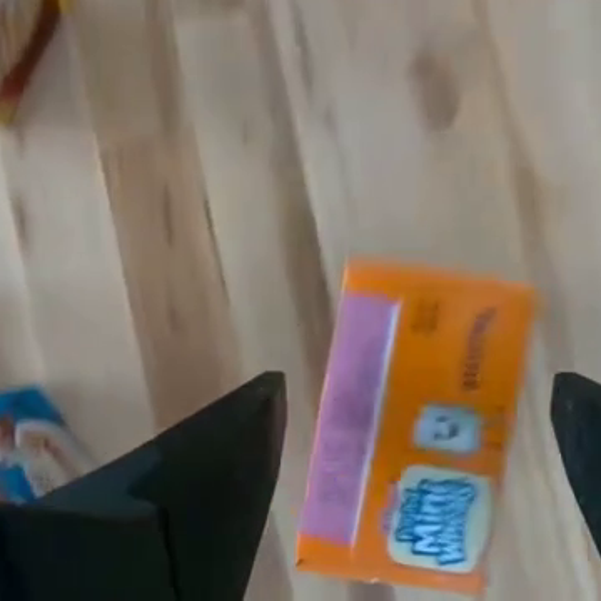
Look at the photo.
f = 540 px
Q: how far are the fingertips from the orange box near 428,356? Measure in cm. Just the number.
1.3
